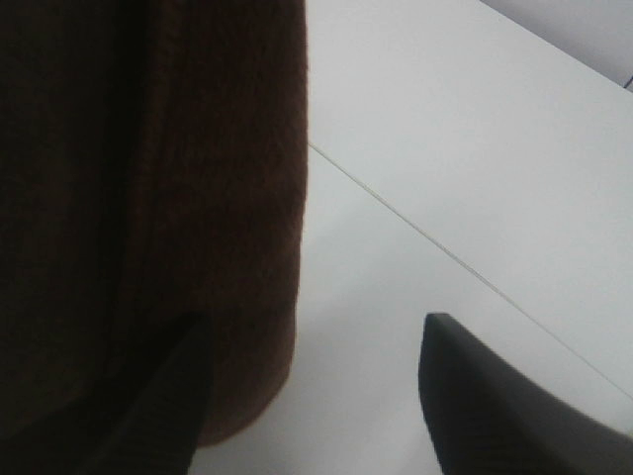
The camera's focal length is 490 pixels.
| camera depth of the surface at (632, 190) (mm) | 488 |
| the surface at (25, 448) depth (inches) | 2.5 |
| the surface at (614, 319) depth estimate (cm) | 38.7 |
